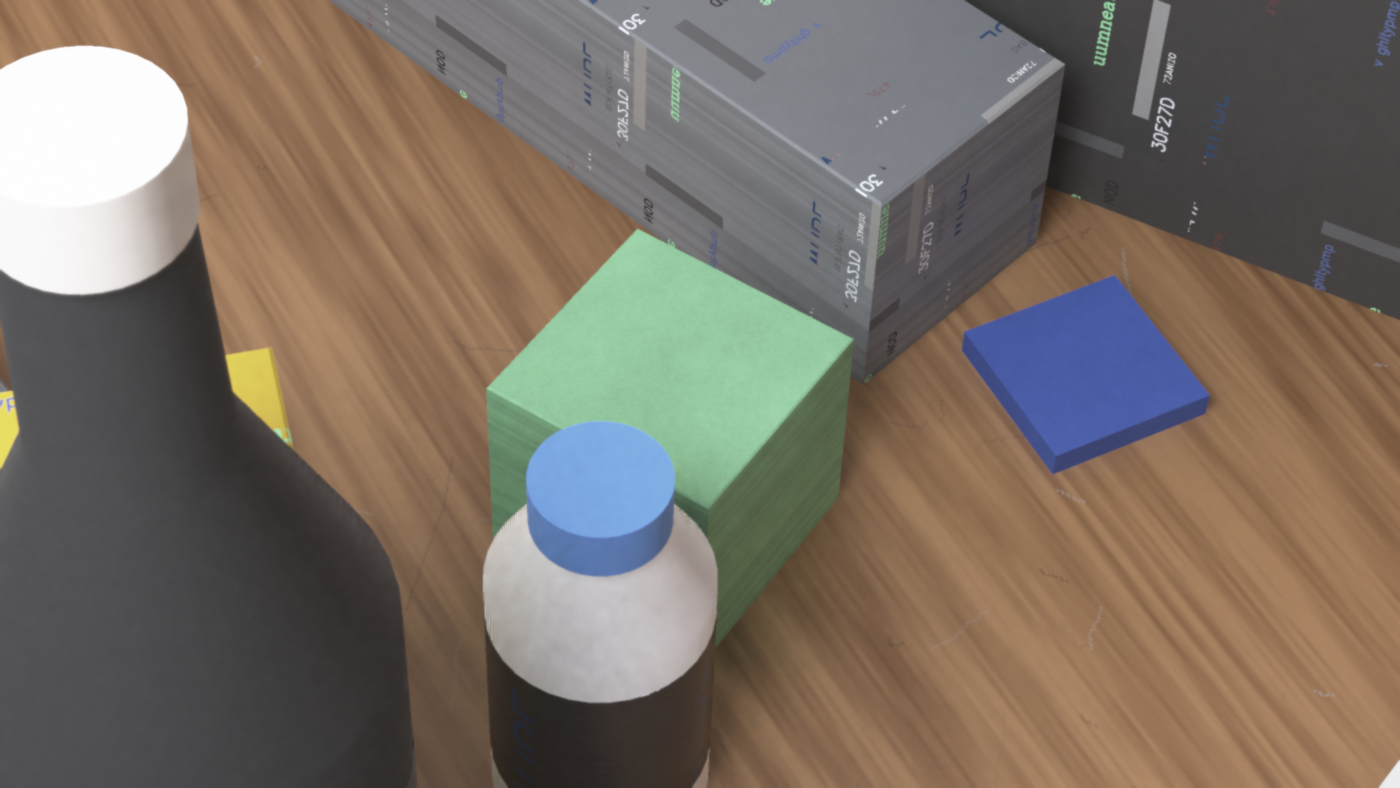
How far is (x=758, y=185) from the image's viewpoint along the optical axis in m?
0.75

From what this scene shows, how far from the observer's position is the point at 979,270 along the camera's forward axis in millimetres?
786

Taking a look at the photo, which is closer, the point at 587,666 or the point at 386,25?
the point at 587,666

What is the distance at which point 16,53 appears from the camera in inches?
33.12

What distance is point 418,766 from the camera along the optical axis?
69.5cm

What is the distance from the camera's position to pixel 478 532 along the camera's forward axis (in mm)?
738

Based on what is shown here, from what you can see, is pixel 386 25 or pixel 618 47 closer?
pixel 618 47

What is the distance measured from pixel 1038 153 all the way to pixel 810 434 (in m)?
0.11

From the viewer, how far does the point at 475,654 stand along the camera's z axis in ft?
2.35

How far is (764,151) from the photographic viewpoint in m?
0.74

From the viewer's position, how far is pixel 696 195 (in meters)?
0.78

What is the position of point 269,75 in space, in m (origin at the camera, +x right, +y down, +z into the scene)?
(-0.119, -0.088, 0.838)

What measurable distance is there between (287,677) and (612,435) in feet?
0.54

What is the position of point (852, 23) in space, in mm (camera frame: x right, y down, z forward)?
(38, -93, 760)

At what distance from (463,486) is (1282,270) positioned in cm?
22.4

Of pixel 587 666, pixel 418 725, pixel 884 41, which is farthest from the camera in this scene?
pixel 884 41

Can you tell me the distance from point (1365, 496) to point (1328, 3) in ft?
0.40
